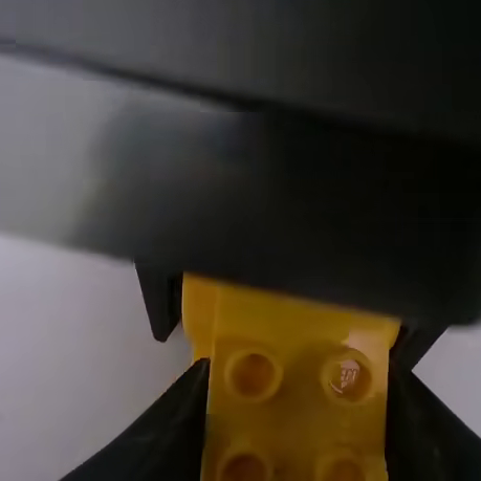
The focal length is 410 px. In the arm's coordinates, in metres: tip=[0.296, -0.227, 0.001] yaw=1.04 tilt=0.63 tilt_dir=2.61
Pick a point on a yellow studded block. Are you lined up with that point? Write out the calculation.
Yellow studded block: at (300, 345)
Where the gripper would land, going straight down: (295, 382)
Offset right in the image ~ 0.001 m
Offset up in the image ~ 0.010 m
Image right, in the arm's axes = (cos(yaw), sin(yaw)) = (cos(1.04), sin(1.04)) = (0.506, 0.862)
Image up, in the arm's axes = (-sin(yaw), cos(yaw)) = (-0.862, 0.506)
Move = offset right * image right + offset up * image up = 0.001 * (0.506, 0.862) + 0.010 * (-0.862, 0.506) = (-0.008, 0.006) m
Target = tip + move = (0.296, -0.227) + (-0.008, 0.006) = (0.288, -0.221) m
Distance to move = sqrt((-0.008)**2 + 0.006**2) = 0.010 m
Lined up (within 0.02 m)? 0.010 < 0.02, so yes
